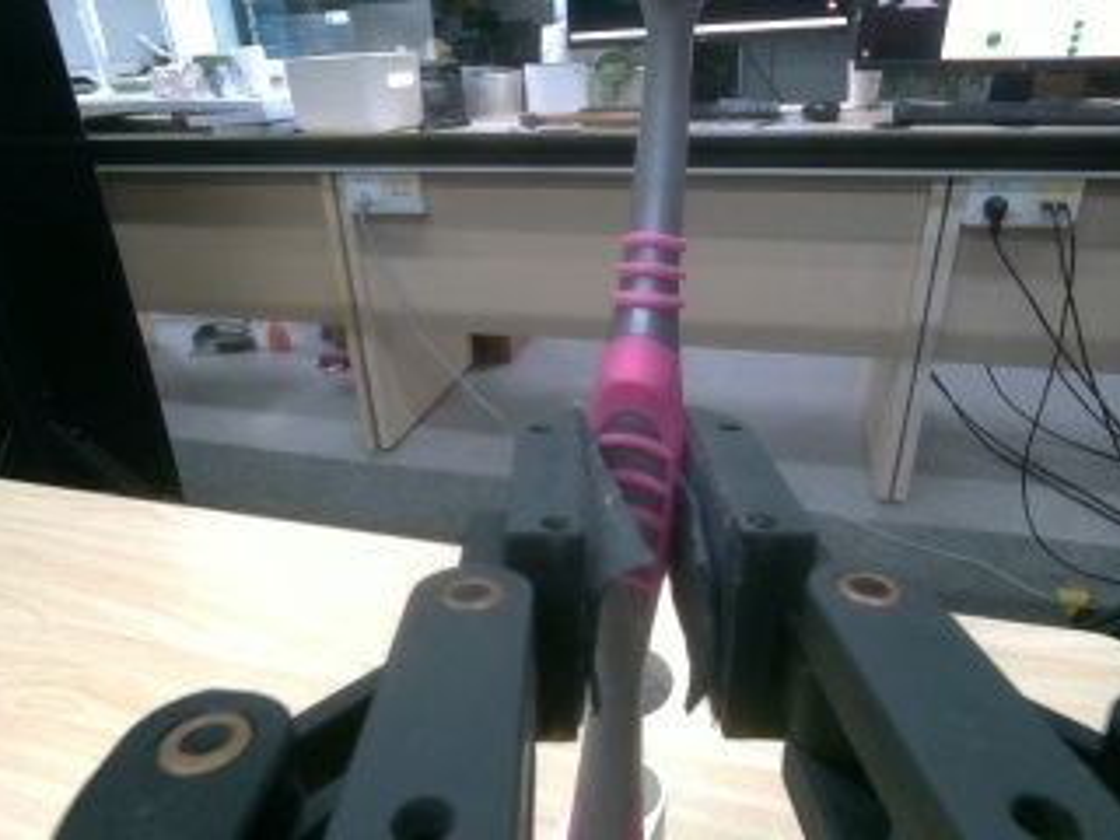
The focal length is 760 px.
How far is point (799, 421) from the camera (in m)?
1.95
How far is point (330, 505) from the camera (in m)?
1.68
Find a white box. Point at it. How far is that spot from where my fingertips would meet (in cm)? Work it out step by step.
Where the fingertips would meet: at (619, 465), depth ≈ 11.2 cm
White box: at (355, 89), depth ≈ 145.3 cm
Ahead = object depth - fingertip depth = 145.3 - 11.2 = 134.1 cm
Right of the fingertips ≈ -40.0 cm
Down from the fingertips ≈ -64.2 cm
Total distance = sqrt(ahead^2 + right^2 + down^2) = sqrt(134.1^2 + (-40.0)^2 + (-64.2)^2) = 154.0 cm
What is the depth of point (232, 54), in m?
1.86
